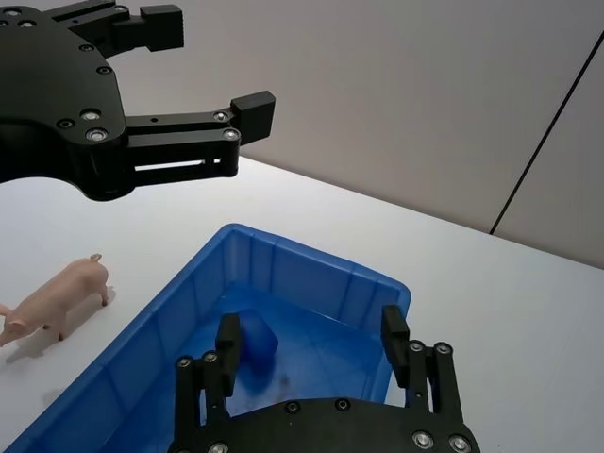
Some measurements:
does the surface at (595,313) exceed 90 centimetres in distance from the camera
no
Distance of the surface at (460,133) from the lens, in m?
Around 0.459 metres.
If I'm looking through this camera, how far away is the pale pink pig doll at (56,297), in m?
0.302 metres.
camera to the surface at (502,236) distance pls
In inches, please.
Depth: 20.2 inches.
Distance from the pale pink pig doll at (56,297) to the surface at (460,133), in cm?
46.2 centimetres
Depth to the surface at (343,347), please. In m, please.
Looks like 0.345 metres.
